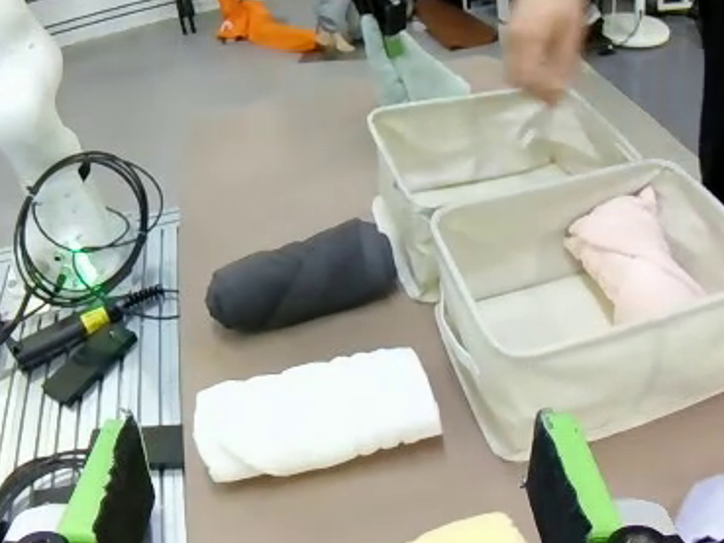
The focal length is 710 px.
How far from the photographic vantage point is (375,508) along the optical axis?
60.3 cm

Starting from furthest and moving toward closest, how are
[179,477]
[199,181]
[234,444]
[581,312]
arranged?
[199,181]
[179,477]
[581,312]
[234,444]

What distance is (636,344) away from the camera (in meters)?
0.547

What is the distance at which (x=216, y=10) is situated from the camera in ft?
14.141

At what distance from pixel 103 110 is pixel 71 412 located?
111.44 inches

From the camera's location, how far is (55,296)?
1.025 m

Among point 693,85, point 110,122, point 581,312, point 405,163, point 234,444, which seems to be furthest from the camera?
point 110,122

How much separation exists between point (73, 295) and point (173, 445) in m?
0.341

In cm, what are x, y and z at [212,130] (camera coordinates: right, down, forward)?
(-25.4, -23.9, 117.7)

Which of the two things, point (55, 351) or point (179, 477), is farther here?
point (55, 351)

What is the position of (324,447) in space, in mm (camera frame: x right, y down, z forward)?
(-32, 154, 608)

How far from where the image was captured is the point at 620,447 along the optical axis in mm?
612

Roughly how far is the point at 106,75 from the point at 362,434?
3.699 meters

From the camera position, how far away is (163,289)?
1.087 meters

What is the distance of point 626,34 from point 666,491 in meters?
3.149

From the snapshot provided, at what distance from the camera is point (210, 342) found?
2.590 ft

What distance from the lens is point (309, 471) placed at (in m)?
0.626

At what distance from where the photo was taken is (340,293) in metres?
0.772

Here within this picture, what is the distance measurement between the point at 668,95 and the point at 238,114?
2311mm

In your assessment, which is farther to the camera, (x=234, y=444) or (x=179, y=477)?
(x=179, y=477)

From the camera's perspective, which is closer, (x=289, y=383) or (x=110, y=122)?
(x=289, y=383)

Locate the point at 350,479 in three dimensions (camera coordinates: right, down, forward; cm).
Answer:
(-1.0, 19.0, 63.2)

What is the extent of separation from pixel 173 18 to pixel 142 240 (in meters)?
3.668
